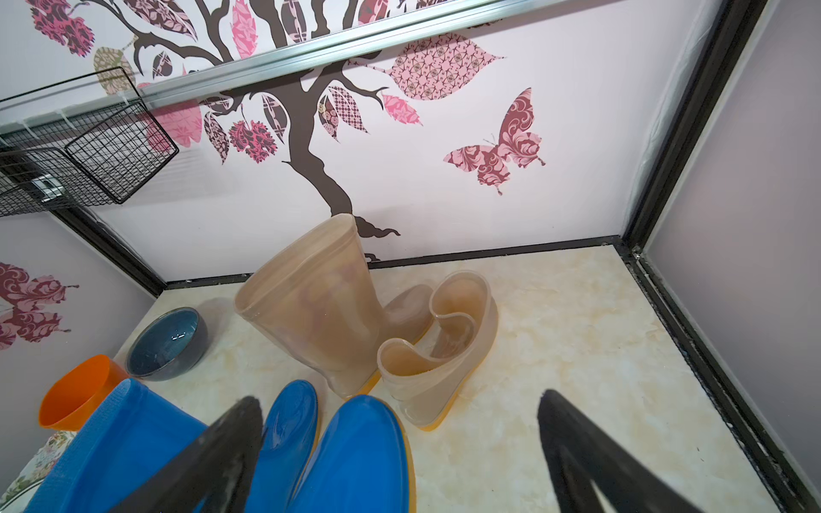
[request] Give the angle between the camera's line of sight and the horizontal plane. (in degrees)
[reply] 45°
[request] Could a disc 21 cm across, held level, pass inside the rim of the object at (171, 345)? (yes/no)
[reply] no
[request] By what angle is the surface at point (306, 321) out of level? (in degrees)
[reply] 82°
